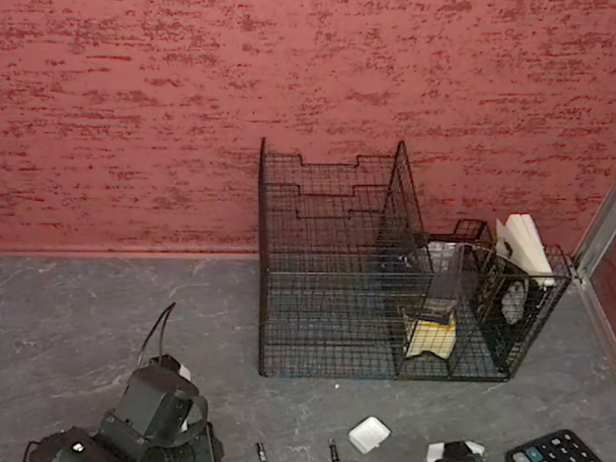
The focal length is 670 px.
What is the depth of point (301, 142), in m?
1.077
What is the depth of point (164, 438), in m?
0.636
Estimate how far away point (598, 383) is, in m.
1.073
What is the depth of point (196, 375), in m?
1.074
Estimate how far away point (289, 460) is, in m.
0.977
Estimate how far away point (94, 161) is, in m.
1.114
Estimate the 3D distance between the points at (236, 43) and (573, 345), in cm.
73.9
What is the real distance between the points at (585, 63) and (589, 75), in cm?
2.5
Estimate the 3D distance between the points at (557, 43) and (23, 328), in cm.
93.2
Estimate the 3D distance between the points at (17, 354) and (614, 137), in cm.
103.2
